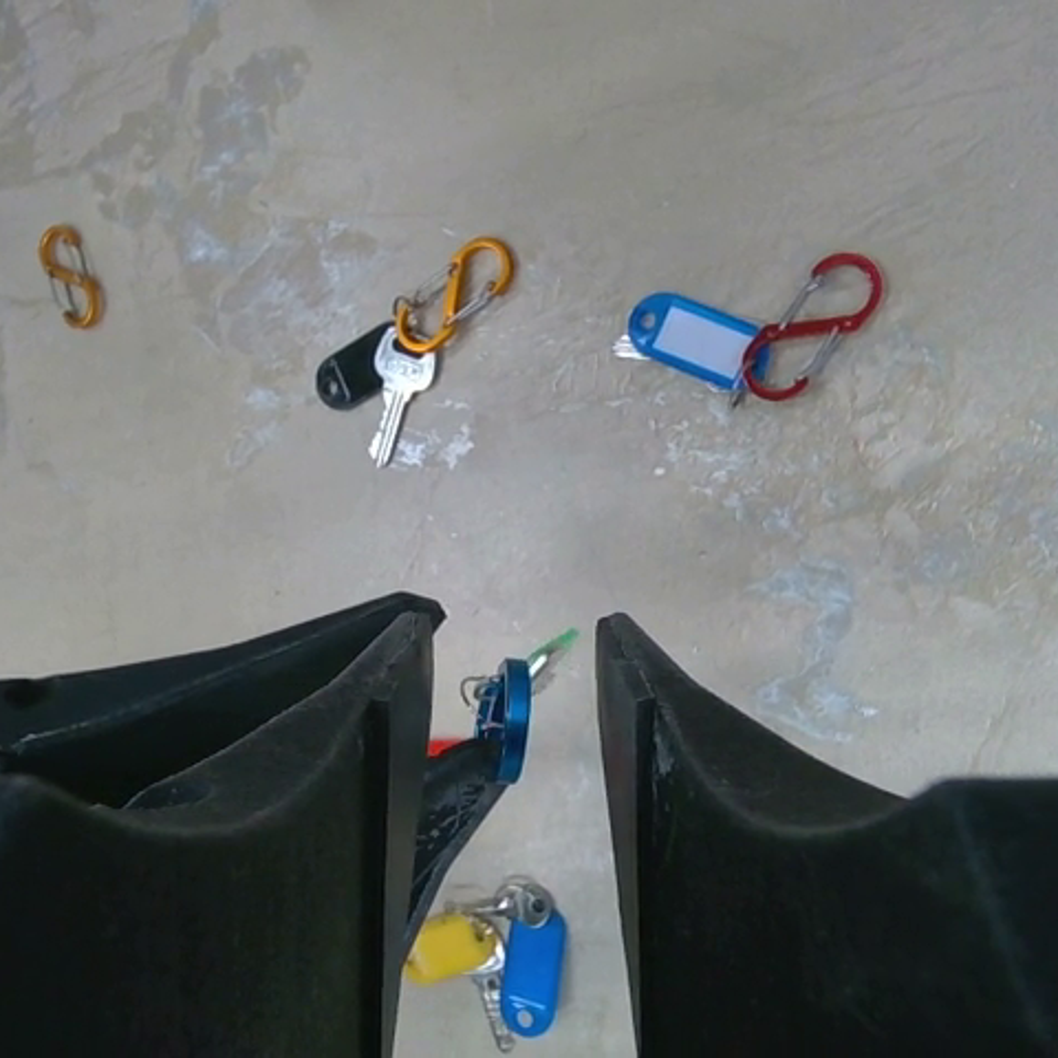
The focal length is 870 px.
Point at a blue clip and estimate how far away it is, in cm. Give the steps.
Position in the image: (501, 717)
Endpoints: (503, 662), (503, 781)
Apparent size = 781 - 662 = 119 px
Actual size ≈ 2.1 cm
Depth = focal length · actual size / apparent size = 870 · 2.1 / 119 = 15.4 cm
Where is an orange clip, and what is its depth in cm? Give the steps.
Position in the image: (448, 285)
Endpoints: (399, 340), (507, 247)
Apparent size = √((507 - 399)² + (340 - 247)²) = 143 px
Actual size ≈ 5.3 cm
Depth = focal length · actual size / apparent size = 870 · 5.3 / 143 = 32.2 cm
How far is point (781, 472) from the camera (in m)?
0.279
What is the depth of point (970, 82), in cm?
24.8
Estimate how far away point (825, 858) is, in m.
0.043
